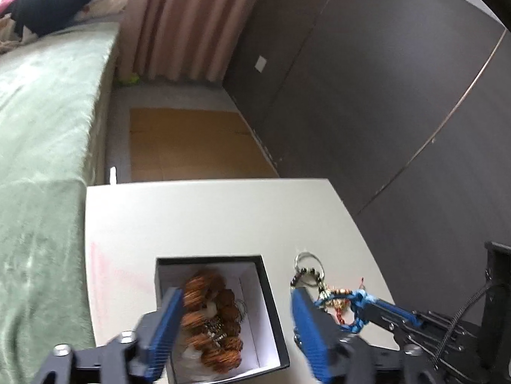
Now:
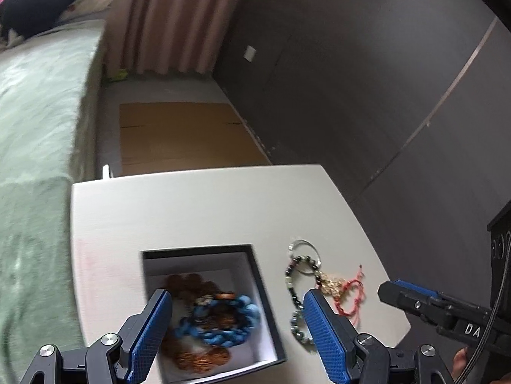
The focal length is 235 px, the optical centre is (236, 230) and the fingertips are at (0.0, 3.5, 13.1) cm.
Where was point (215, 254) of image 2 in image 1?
[226, 263]
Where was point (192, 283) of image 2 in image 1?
[203, 289]
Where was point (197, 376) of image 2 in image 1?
[204, 378]
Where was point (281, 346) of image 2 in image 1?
[285, 353]
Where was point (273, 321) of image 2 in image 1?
[278, 329]
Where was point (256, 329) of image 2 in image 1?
[262, 335]
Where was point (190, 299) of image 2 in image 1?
[200, 305]
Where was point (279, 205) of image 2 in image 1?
[286, 218]
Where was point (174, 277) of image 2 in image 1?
[186, 283]
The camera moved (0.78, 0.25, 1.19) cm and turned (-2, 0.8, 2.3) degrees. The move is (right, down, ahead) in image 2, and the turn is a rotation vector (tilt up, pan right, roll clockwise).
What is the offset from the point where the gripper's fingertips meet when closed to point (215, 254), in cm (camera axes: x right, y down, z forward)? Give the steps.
In image 1: (226, 263)
Lens distortion: small
Corrected for the turn = (226, 263) rotated by (2, -0.8, -2.3) degrees = (224, 255)
Disparity in x = 224 - 215 = 9 px, too small to triangulate
Estimated depth ≈ 21.3 cm
Right of the camera = (x - centre x) * depth / focal length = (215 - 236) * 21.3 / 235 = -1.9 cm
Down from the camera = (y - centre y) * depth / focal length = (254 - 230) * 21.3 / 235 = 2.2 cm
Offset = (right, down, depth) - fingertips = (-1.9, 2.2, 21.3) - (0.0, 3.5, 13.1) = (-1.9, -1.3, 8.2) cm
Would the fingertips close on that exact spot? no
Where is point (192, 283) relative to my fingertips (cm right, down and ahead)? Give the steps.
In image 1: (203, 289)
Lens distortion: small
Corrected for the turn = (203, 289) rotated by (2, -0.8, -2.3) degrees = (202, 282)
Disparity in x = 202 - 192 = 10 px
Pixels from centre = 202 - 236 = -34 px
Depth = (focal length * move right - pixels from centre * move ahead) / disparity = (235 * 0.78 - (-34) * 1.19) / 10 = (183.3 - (-40.46)) / 10 = 223.76 / 10 = 22.4 cm
Right of the camera ≈ -4.3 cm
Down from the camera ≈ 5.2 cm
Offset = (right, down, depth) - fingertips = (-4.3, 5.2, 22.4) - (0.0, 3.5, 13.1) = (-4.3, 1.7, 9.3) cm
Would the fingertips close on that exact spot? no
